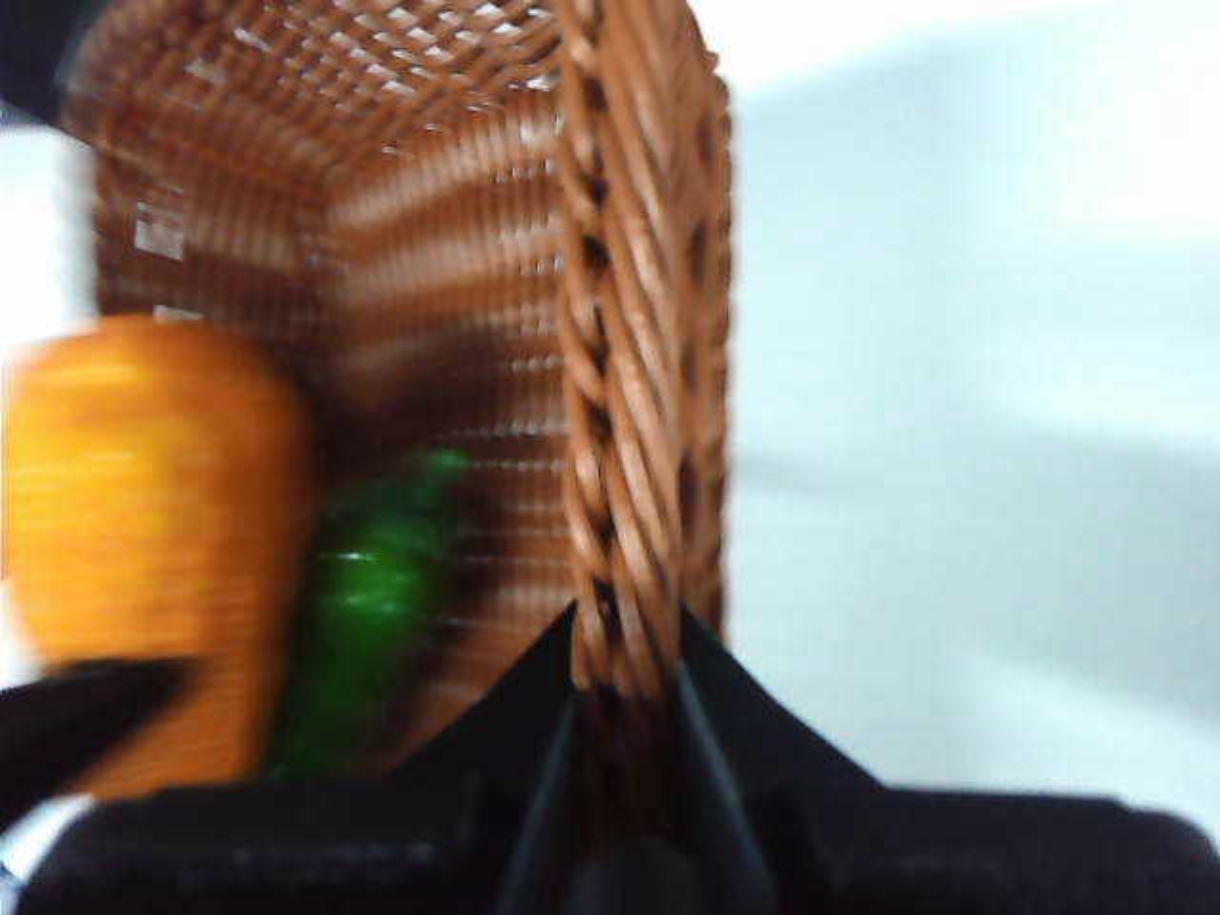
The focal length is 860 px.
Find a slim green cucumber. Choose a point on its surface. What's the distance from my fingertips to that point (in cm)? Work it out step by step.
Where the fingertips would meet: at (631, 661), depth: about 12.3 cm
Slim green cucumber: at (365, 610), depth: about 19.6 cm
Forward = object depth - fingertip depth = 19.6 - 12.3 = 7.3 cm
Right of the fingertips: about -6.0 cm
Down from the fingertips: about 0.6 cm
Distance = sqrt(forward^2 + right^2 + down^2) = sqrt(7.3^2 + (-6.0)^2 + 0.6^2) = 9.5 cm
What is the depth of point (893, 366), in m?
0.281
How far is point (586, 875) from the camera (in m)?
0.078
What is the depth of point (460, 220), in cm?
21.5
